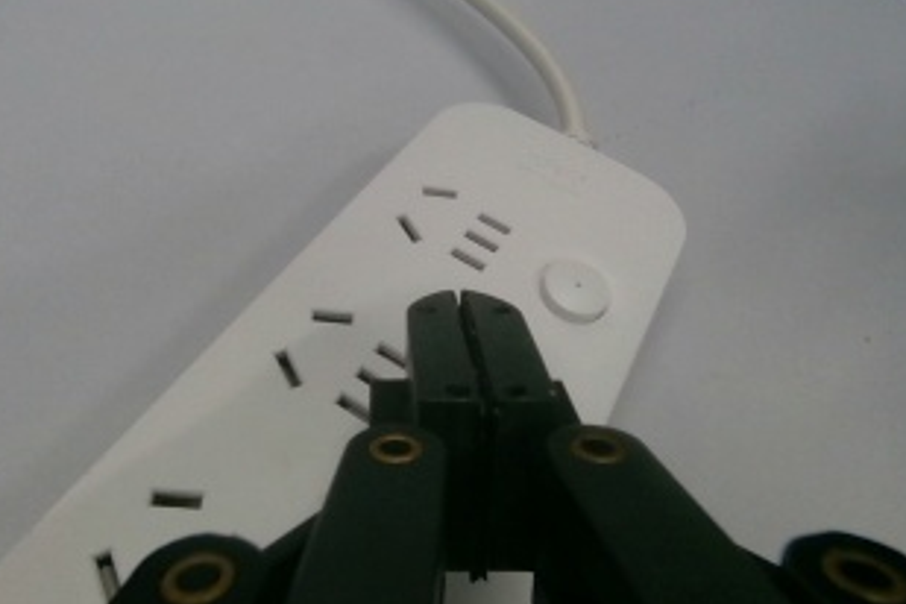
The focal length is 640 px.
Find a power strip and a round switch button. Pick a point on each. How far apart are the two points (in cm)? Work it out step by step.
Power strip: at (535, 203), depth ~ 14.3 cm
Round switch button: at (576, 285), depth ~ 12.9 cm
Difference across the image ~ 2.0 cm
Depth difference = 14.3 - 12.9 = 1.4 cm
Distance = sqrt(difference across the image**2 + depth difference**2) = sqrt(2.0**2 + 1.4**2) = 2.4 cm
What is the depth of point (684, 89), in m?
0.233
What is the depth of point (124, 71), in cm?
19.5
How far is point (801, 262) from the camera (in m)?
0.190
